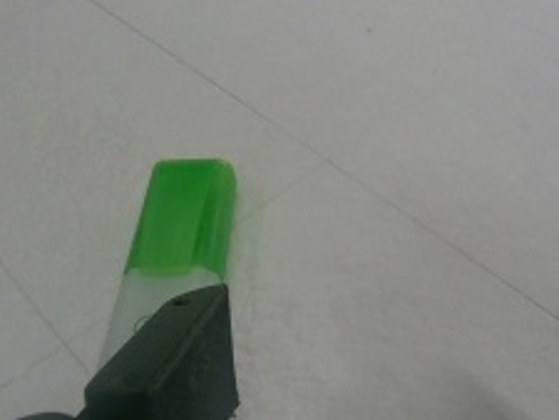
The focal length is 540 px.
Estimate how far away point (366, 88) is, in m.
0.20
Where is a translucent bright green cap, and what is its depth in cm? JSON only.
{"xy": [190, 200], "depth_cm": 14.6}
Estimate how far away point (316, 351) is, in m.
0.14
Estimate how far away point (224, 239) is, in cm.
14.8
